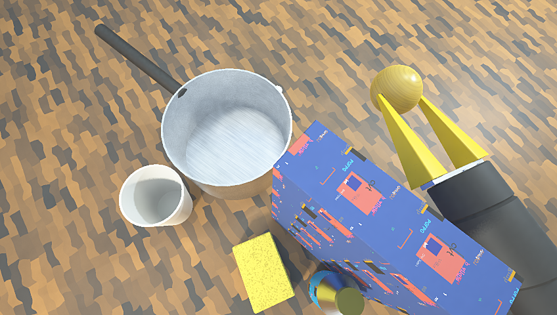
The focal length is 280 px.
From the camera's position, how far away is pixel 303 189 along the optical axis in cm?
20.9

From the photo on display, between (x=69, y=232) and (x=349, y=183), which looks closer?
(x=349, y=183)

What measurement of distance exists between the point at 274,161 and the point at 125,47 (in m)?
0.309

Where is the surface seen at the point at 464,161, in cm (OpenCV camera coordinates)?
(23.8, 0.5, 35.6)

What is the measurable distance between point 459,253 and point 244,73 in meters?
0.386

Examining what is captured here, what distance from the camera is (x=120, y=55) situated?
23.68 inches

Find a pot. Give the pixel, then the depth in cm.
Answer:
(219, 125), 54.6 cm

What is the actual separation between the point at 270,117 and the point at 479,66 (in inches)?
18.95

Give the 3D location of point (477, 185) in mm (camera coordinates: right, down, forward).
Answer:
(211, 29, 294)

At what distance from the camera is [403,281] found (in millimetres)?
203

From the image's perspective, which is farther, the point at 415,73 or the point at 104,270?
the point at 104,270

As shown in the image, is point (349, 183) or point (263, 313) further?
point (263, 313)

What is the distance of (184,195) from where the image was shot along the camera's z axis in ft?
1.341

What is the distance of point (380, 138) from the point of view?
1.806ft

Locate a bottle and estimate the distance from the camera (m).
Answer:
[335,293], 0.317 m

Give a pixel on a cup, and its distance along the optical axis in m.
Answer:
(155, 197), 0.479 m

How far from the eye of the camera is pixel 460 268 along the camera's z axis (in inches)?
7.61

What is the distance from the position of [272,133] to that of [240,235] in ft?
0.657

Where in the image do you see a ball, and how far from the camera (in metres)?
(397, 88), 0.347 metres

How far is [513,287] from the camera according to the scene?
0.623ft

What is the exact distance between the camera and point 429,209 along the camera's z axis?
0.679 feet
